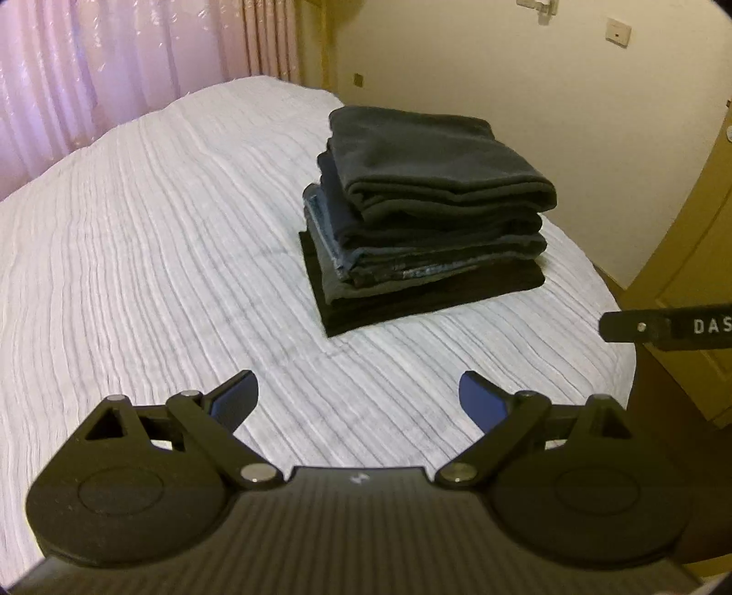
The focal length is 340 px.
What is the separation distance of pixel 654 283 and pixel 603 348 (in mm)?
869

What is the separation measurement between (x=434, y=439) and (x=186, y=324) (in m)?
0.37

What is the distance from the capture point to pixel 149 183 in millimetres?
638

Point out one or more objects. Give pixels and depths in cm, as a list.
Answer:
- white ribbed bedspread (159, 256): 51.8 cm
- cream wall (526, 77): 100.6 cm

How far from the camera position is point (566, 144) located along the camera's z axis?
108.0cm

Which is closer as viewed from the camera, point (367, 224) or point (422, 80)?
point (367, 224)

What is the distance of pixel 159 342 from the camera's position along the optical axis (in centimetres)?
42.9

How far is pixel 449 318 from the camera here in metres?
0.47

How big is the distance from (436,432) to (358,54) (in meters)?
1.84

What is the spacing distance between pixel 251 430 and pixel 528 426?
35.6cm

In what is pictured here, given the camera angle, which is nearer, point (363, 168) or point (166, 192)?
point (363, 168)

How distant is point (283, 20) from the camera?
118.0 cm

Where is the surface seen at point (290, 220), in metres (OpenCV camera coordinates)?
(-0.130, -0.148, 0.568)

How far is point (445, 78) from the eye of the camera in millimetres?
1260

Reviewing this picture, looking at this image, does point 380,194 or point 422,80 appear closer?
point 380,194

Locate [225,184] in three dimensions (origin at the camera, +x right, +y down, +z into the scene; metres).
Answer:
(-0.288, -0.251, 0.629)

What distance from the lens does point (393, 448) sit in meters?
0.36

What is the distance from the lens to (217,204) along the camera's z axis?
1.956ft
